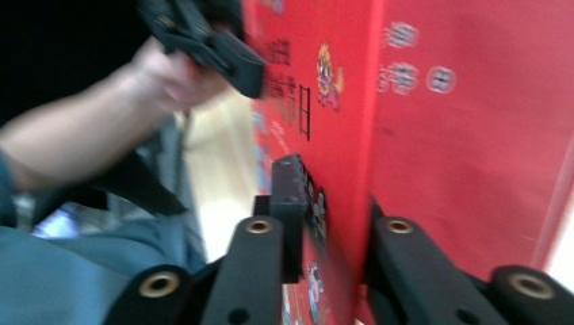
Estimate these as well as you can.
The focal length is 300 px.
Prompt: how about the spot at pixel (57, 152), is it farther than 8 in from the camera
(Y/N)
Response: Y

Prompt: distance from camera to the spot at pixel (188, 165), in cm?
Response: Roughly 44.6 cm from the viewpoint.

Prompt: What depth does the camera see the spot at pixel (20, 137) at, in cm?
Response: Roughly 35.9 cm.

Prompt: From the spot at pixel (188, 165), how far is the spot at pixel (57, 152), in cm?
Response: Around 16.1 cm.

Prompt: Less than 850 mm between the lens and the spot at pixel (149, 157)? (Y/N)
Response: N

